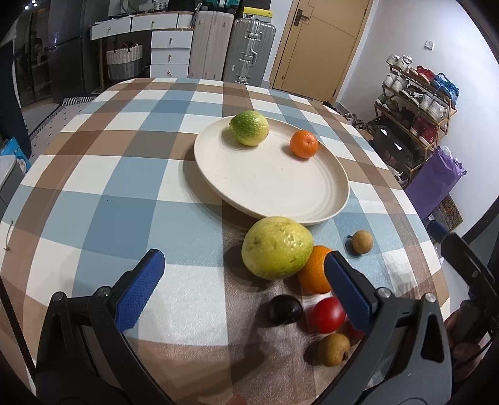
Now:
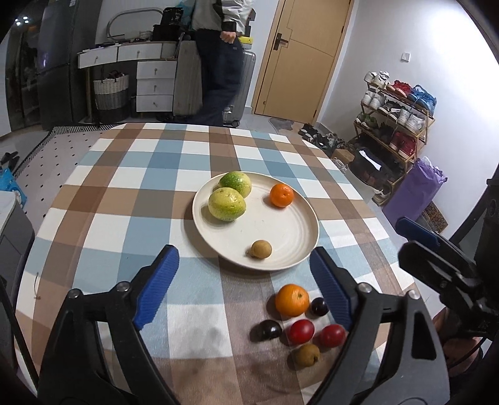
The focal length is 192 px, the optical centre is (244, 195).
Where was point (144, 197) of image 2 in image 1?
[141, 138]
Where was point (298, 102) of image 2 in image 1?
[318, 80]
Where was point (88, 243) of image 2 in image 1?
[68, 185]
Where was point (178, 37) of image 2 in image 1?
[195, 8]
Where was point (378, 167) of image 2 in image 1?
[399, 148]
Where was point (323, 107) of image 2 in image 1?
[343, 88]
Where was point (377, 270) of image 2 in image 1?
[408, 246]
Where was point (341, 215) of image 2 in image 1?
[369, 180]
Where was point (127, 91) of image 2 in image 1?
[141, 61]
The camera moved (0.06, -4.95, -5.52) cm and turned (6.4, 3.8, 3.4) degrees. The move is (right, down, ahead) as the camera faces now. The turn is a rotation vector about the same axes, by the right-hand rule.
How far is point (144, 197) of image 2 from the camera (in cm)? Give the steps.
In image 1: (141, 138)
Lens distortion: too large to triangulate
Depth ≈ 28.8 cm
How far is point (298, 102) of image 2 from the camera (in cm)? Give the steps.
In image 1: (318, 80)
Lens distortion: too large to triangulate
Depth ≈ 218.0 cm
